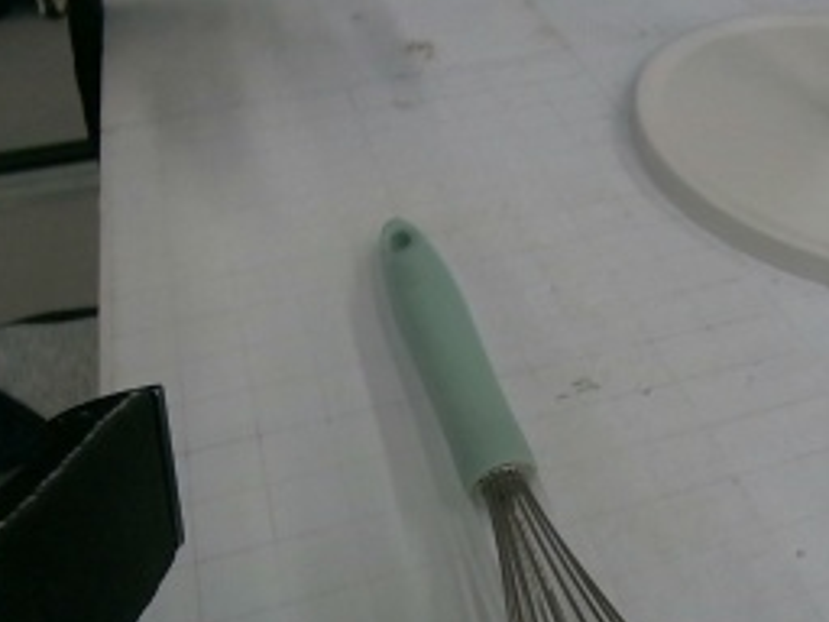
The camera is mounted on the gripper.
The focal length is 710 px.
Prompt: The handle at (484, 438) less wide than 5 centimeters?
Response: Yes.

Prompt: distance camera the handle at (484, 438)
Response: Approximately 20.0 centimeters.

